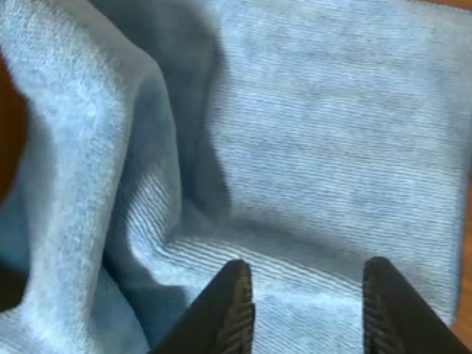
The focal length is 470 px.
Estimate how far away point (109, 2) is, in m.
0.267
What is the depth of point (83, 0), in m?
0.214
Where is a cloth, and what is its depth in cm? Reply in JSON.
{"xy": [255, 101], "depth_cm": 25.7}
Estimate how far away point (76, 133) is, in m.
0.197
